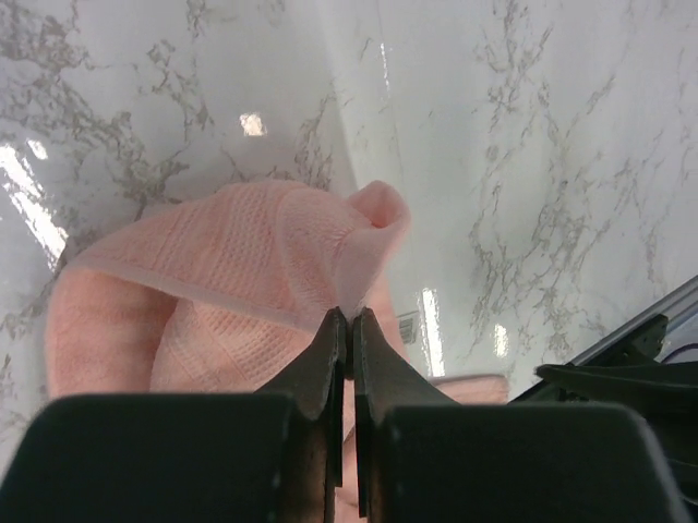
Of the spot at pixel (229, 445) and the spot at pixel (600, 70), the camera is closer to the spot at pixel (229, 445).
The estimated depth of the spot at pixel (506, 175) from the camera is 334 millimetres.
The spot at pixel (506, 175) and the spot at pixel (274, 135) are 190 millimetres apart.
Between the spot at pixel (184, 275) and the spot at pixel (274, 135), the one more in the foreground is the spot at pixel (184, 275).
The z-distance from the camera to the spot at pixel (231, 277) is 193 millimetres.
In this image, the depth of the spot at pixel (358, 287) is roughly 144 millimetres.
